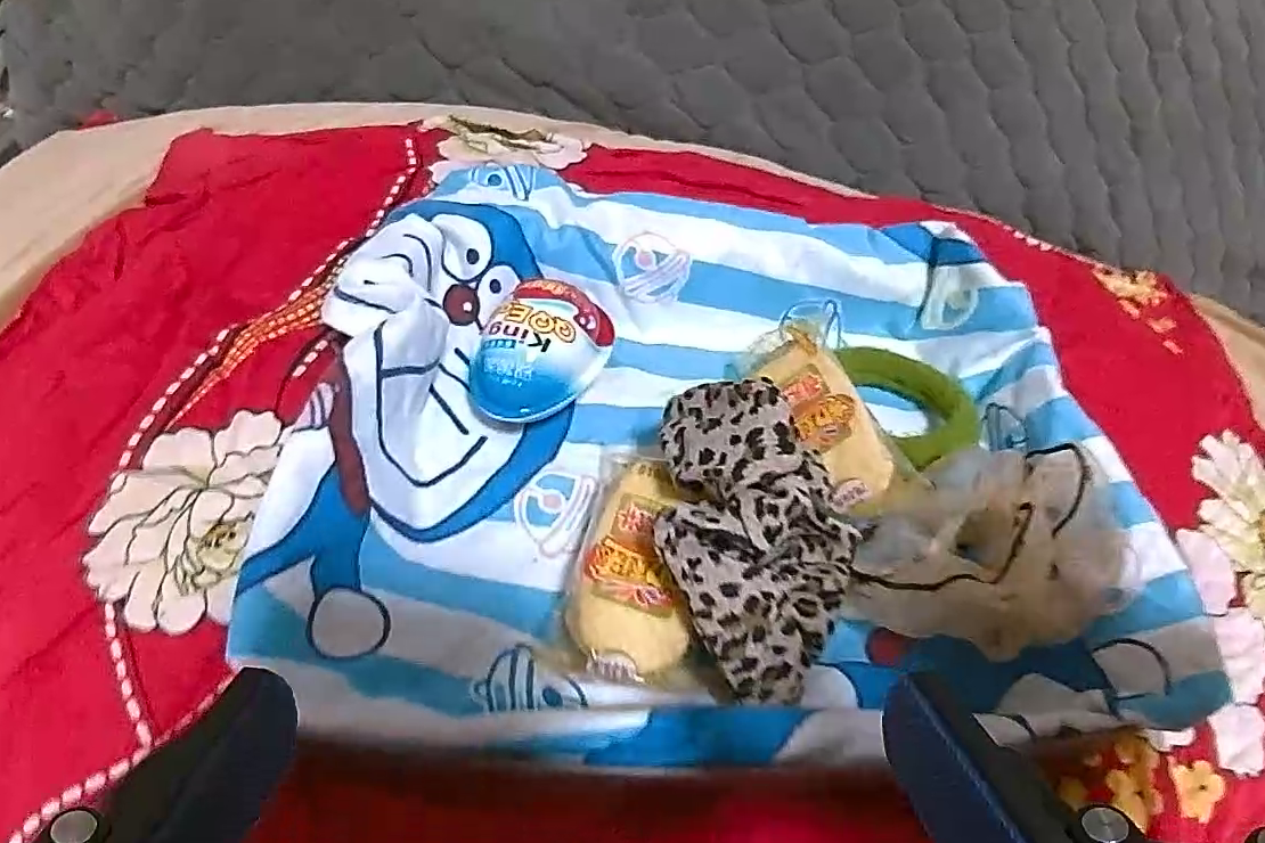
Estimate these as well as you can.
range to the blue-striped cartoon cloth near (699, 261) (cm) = 31.5
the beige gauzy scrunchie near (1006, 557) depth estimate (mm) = 208
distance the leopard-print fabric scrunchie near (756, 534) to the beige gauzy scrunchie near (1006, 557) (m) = 0.095
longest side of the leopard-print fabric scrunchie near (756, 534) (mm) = 98
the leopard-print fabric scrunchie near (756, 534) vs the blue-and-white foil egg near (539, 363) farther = blue-and-white foil egg
